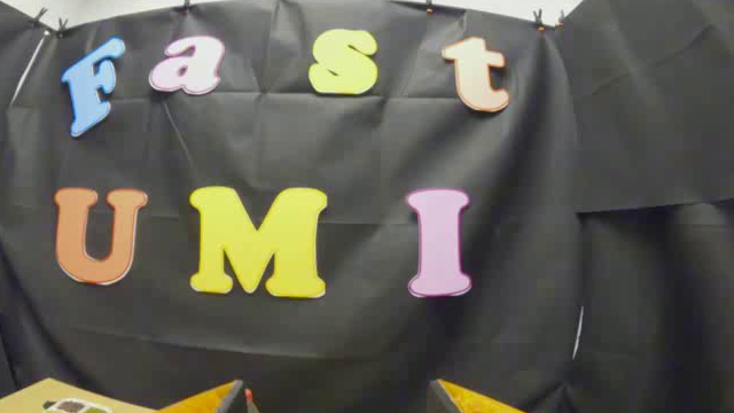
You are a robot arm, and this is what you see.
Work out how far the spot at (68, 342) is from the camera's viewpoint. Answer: 75 cm
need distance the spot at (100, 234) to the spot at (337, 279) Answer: 71 cm
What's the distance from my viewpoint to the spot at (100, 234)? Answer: 86 cm
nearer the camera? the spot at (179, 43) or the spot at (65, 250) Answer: the spot at (65, 250)
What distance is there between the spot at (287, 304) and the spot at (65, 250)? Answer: 71 cm
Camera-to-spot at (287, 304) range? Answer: 90 cm
